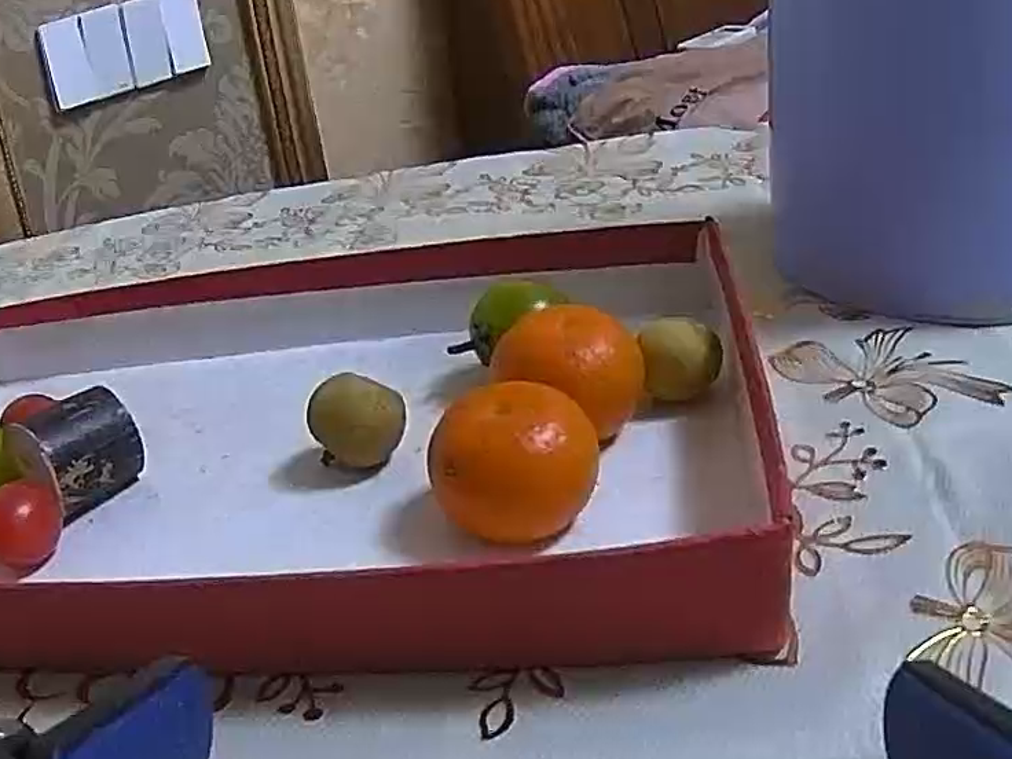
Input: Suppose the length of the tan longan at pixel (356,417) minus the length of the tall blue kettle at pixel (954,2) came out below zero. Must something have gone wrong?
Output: No.
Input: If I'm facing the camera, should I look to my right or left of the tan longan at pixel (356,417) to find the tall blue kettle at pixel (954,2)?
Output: Left.
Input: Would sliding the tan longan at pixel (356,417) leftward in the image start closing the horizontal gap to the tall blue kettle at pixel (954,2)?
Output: No.
